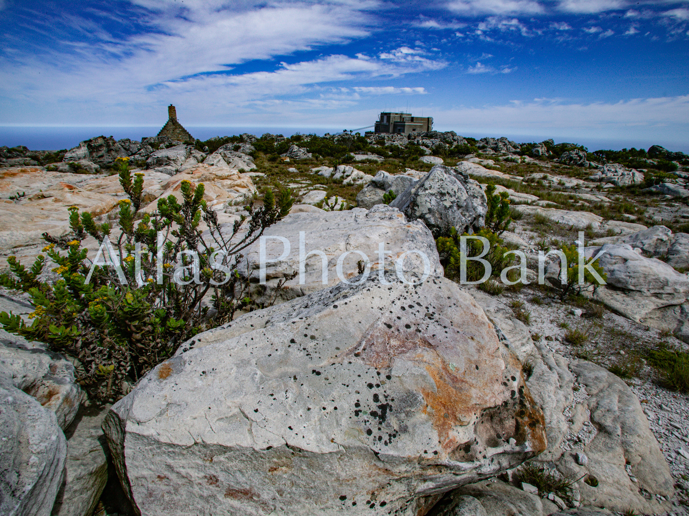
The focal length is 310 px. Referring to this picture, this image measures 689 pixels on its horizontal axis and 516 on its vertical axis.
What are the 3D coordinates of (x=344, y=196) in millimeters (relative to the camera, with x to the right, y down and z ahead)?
(1, -2955, 14773)

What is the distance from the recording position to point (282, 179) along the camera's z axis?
19.1 meters

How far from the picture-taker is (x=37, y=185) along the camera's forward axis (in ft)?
39.5

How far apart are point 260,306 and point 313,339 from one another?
2192 millimetres

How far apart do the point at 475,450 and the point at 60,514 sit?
2729mm

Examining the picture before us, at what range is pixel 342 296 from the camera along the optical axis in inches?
114

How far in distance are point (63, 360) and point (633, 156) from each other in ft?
160

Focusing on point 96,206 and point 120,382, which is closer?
point 120,382

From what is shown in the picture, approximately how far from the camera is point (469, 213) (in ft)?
27.0

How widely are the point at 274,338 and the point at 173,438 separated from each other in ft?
2.97

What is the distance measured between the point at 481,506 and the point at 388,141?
45634 millimetres

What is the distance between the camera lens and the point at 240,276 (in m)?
4.06

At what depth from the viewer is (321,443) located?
6.44ft

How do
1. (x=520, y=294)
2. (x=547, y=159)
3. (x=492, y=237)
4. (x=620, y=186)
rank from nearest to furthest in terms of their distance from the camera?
1. (x=520, y=294)
2. (x=492, y=237)
3. (x=620, y=186)
4. (x=547, y=159)

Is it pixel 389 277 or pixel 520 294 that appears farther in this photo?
pixel 520 294

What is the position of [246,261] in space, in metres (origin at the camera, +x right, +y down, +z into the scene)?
(-1.58, 0.06, 4.95)

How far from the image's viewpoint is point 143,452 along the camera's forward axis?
6.47 ft

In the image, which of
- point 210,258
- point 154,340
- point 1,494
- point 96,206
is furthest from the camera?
point 96,206

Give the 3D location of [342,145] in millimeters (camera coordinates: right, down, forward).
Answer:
(-219, -12856, 35030)

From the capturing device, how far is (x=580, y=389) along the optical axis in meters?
3.52

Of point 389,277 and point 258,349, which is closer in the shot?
point 258,349

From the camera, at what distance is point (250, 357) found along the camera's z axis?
2368 mm

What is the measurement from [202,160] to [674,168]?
39.0 meters
